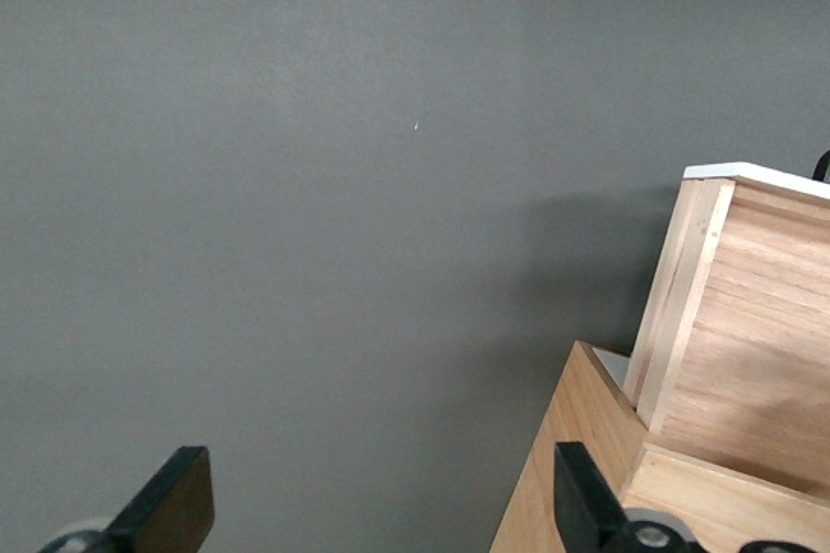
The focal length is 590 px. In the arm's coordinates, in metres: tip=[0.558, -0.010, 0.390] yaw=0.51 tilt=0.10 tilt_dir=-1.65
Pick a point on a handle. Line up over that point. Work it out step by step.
Handle: at (824, 170)
Spot straight below the gripper: (435, 253)
Gap right in the image ≈ 0.271 m
Gap up in the image ≈ 0.075 m
Image right, in the arm's axes = (cos(yaw), sin(yaw)) = (cos(0.51), sin(0.51)) = (0.873, 0.488)
Image up, in the arm's axes = (-sin(yaw), cos(yaw)) = (-0.488, 0.873)
Move = gap right * image right + gap up * image up = 0.271 * (0.873, 0.488) + 0.075 * (-0.488, 0.873) = (0.200, 0.198) m
New position = tip + move = (0.558, -0.010) + (0.200, 0.198) = (0.758, 0.188) m
Length of the move = sqrt(0.200^2 + 0.198^2) = 0.281 m
Lined up already (within 0.02 m)? 0.281 >= 0.02, so no
